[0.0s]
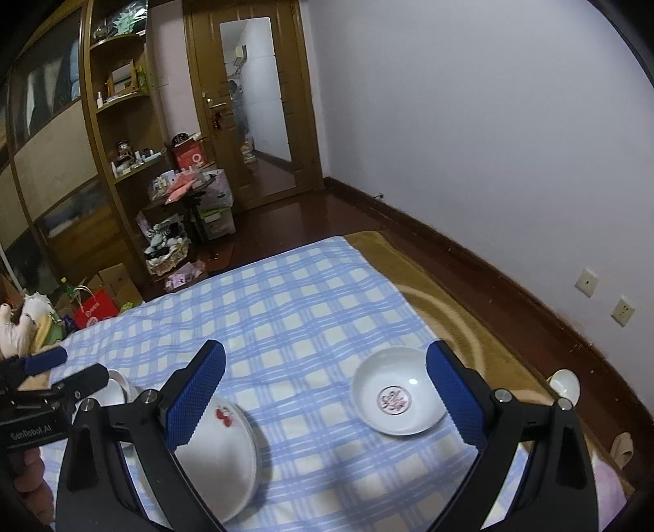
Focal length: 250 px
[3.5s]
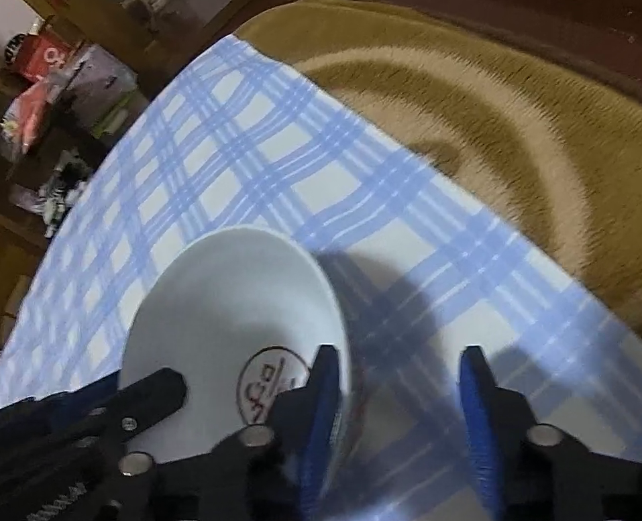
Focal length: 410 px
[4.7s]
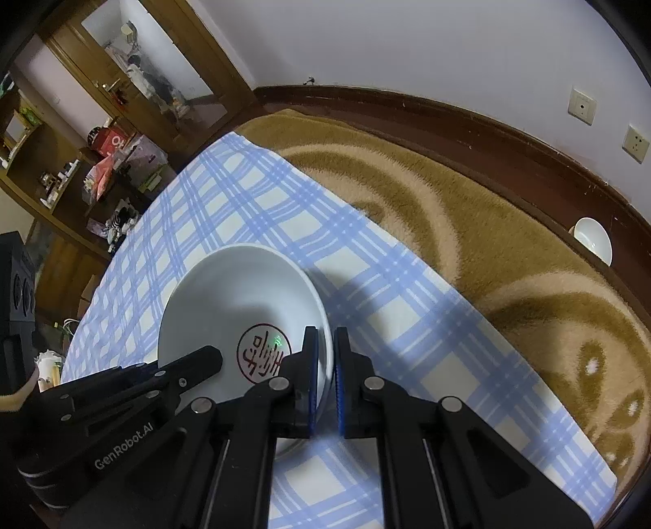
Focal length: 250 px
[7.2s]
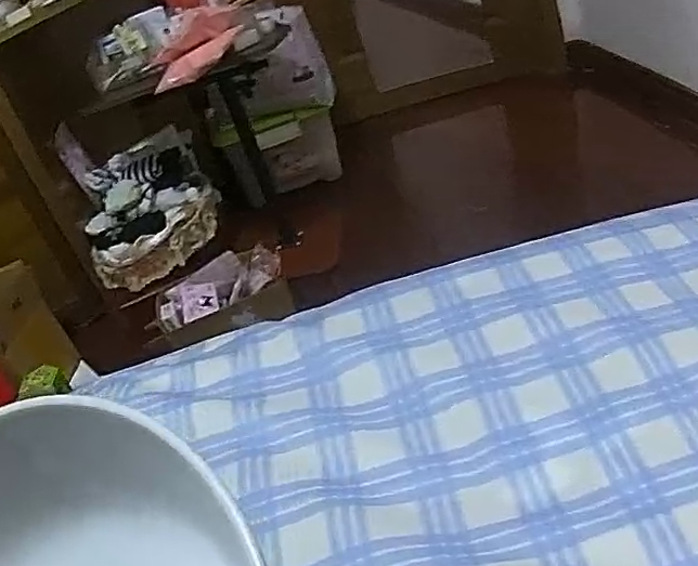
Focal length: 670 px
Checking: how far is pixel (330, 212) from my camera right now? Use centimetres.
155.9

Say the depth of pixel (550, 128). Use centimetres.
178.4

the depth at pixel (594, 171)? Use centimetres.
154.1

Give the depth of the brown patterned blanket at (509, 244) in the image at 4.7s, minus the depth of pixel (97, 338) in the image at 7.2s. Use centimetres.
-126.4

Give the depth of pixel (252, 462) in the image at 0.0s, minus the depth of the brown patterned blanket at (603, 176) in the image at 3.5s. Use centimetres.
7.3

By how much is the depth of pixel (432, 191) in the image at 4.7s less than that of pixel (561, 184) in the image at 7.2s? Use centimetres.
133.1

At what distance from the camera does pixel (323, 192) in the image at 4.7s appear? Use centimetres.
22.1

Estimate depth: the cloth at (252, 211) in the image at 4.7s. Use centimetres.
23.7

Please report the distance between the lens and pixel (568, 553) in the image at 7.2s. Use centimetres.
28.8

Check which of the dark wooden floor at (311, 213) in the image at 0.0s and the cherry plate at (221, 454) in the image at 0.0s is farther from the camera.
dark wooden floor

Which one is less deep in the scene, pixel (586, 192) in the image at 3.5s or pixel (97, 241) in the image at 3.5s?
pixel (586, 192) in the image at 3.5s

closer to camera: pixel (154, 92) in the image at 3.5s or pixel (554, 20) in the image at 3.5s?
pixel (554, 20) in the image at 3.5s

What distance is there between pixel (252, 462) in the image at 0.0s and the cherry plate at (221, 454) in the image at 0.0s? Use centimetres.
5.4

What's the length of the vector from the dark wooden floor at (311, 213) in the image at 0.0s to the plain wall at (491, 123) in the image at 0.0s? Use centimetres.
137.0

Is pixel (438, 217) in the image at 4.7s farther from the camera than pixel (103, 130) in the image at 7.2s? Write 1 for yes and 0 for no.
0

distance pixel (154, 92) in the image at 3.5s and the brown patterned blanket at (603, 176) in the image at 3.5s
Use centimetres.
203.4

